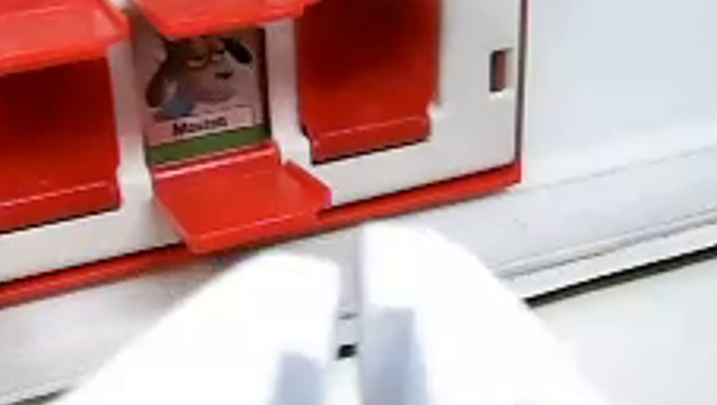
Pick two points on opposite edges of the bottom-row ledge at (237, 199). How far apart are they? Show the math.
True span ~ 2.8 cm
Edge pixels: (170, 217), (317, 178)
Apparent span = sqrt((317 - 170)**2 + (217 - 178)**2) = 152 px
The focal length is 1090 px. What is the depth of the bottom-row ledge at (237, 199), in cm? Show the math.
Depth = focal length * true span / apparent span = 1090 * 2.8 / 152 = 20.1 cm
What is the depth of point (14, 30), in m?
0.169
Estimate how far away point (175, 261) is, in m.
0.214
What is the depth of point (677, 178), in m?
0.247
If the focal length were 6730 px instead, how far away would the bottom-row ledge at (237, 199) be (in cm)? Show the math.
Depth = focal length * true span / apparent span = 6730 * 2.8 / 152 = 124.0 cm
